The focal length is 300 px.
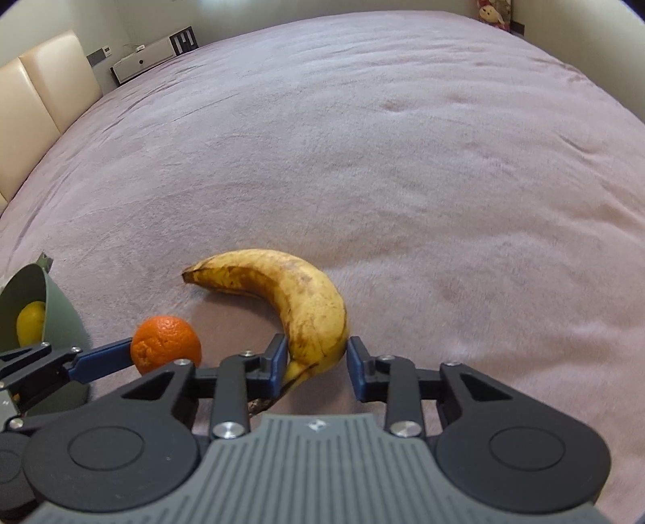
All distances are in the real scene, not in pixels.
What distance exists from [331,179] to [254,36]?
3.593 feet

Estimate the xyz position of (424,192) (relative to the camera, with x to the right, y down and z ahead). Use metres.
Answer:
(0.095, -0.072, 0.254)

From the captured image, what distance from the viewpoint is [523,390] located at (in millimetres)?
149

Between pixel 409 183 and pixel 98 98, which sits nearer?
pixel 409 183

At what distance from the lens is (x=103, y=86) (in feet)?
4.08

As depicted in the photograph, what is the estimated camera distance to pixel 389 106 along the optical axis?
0.36 metres

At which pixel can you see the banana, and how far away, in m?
[298, 298], 0.141 m

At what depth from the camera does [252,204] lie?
0.951 ft

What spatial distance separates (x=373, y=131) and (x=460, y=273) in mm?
210

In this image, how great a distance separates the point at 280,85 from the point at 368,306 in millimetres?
475

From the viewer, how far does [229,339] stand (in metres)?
0.21

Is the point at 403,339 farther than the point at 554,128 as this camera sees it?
No

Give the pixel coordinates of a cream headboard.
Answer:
(48, 93)

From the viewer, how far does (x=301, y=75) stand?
0.50 meters

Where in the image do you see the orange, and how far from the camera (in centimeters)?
(165,348), 14.6 centimeters

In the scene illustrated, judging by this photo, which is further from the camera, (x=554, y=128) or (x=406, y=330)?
(x=554, y=128)

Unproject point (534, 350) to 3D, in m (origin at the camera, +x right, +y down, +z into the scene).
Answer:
(0.144, 0.052, 0.160)

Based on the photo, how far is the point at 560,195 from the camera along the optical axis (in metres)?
0.22

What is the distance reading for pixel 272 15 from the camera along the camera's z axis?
4.726 feet

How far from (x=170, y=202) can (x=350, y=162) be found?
0.22 meters
